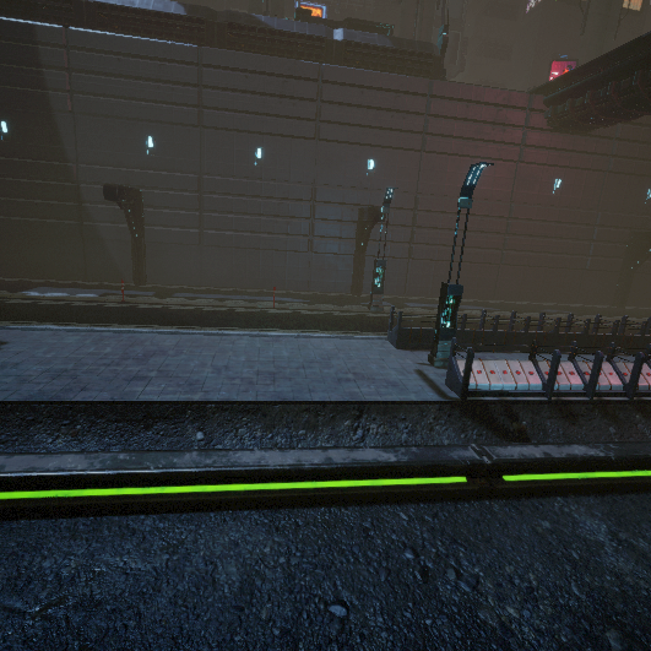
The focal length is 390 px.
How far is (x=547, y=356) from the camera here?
44.8 ft

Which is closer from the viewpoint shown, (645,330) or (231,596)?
(231,596)

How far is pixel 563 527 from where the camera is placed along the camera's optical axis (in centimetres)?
703

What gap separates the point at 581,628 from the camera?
5.22 meters

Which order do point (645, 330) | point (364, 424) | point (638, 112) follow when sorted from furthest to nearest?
point (638, 112)
point (645, 330)
point (364, 424)

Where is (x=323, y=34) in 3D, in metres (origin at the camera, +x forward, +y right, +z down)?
(20.38, -0.12, -15.16)

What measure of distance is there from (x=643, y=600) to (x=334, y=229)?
1960 centimetres

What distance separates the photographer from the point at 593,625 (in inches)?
207

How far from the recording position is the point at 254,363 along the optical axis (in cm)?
1095

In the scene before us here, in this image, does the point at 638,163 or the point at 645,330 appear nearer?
the point at 645,330

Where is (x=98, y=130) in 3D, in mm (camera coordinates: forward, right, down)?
(19691, -11327, -9751)

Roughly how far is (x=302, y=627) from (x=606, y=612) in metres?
4.26

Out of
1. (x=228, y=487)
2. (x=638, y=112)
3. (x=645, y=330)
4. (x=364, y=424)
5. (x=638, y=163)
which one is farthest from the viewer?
(x=638, y=163)

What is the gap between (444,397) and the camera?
9555 mm

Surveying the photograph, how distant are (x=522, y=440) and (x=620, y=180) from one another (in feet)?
77.0

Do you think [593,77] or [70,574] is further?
[593,77]

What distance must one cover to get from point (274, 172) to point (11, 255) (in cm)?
1434

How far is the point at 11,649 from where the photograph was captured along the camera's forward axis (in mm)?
4552

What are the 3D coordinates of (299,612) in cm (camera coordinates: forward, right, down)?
(519, -34, 378)

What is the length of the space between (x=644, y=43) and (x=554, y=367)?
1587cm

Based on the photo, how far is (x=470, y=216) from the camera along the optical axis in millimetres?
23478

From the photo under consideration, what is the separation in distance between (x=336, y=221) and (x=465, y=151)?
8.35 meters

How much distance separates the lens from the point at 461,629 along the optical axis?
5102 millimetres
